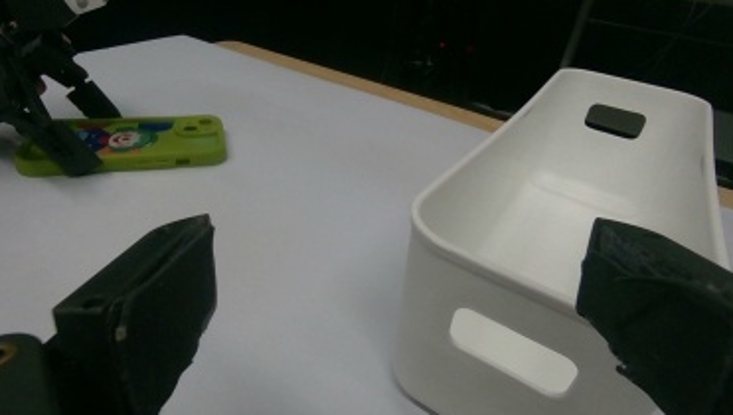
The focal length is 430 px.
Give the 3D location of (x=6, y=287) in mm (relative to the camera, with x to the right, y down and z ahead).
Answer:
(-195, 43, 224)

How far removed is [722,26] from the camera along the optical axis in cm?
142.7

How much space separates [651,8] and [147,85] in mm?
1651

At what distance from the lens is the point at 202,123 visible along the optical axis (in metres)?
0.380

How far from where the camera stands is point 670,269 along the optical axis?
69 mm

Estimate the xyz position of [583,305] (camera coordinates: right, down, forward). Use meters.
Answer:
(0.044, 0.020, 0.087)

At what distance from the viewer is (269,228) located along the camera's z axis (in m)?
0.286

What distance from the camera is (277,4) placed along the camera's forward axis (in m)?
1.542

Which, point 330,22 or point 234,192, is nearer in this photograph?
point 234,192

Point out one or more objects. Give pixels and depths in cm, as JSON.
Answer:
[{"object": "white bin", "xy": [568, 224], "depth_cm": 32.4}]

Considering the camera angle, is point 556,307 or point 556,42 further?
point 556,42

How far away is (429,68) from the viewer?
194.5 cm

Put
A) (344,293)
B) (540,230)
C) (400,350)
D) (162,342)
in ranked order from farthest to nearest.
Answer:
1. (540,230)
2. (344,293)
3. (400,350)
4. (162,342)

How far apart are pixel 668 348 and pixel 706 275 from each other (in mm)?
13

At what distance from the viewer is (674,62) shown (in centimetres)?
153.7

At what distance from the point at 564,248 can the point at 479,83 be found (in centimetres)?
195.3

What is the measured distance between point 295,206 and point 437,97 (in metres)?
1.896

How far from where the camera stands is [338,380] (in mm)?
197
